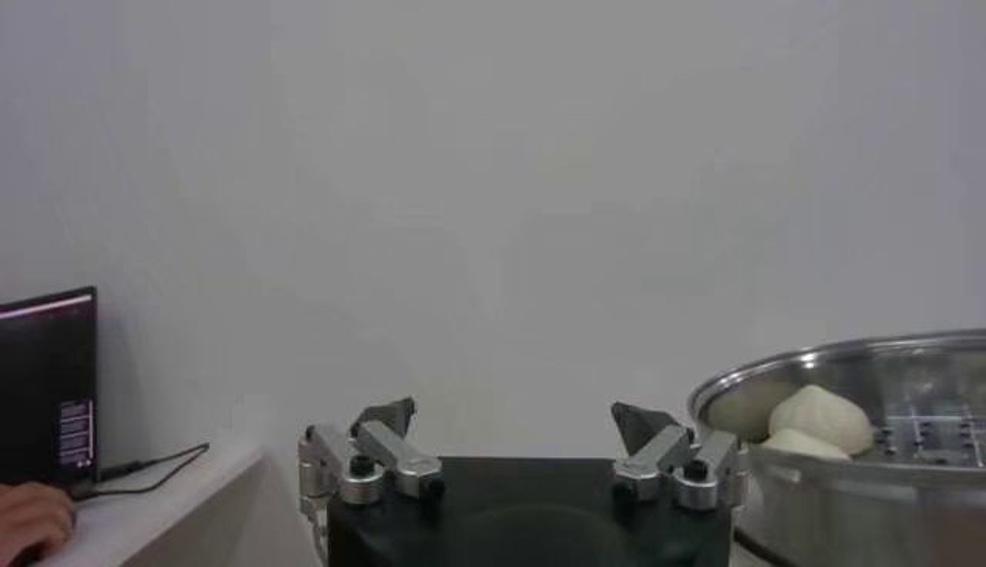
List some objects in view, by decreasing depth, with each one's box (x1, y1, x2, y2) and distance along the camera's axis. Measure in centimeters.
- black cable: [99, 444, 202, 482]; 64.6 cm
- black laptop: [0, 287, 99, 488]; 63.8 cm
- white steamed bun: [761, 428, 850, 461]; 35.4 cm
- metal steamer pot: [689, 330, 986, 567]; 24.0 cm

